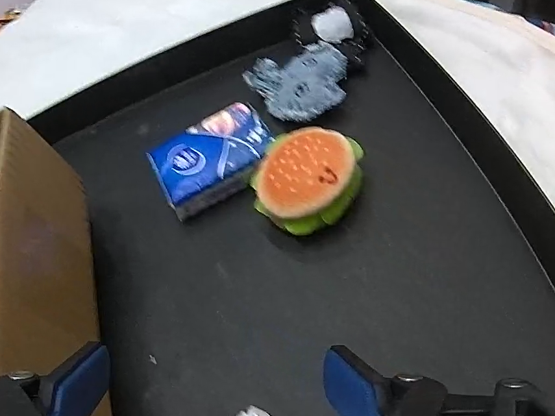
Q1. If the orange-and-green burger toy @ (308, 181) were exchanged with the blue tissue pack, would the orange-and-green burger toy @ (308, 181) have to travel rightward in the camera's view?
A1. No

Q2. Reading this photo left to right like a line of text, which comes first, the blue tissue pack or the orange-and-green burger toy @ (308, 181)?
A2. The blue tissue pack

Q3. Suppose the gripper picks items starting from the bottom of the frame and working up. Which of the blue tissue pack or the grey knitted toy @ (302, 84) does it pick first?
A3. The blue tissue pack

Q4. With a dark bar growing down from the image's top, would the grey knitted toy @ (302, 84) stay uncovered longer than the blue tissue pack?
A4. No

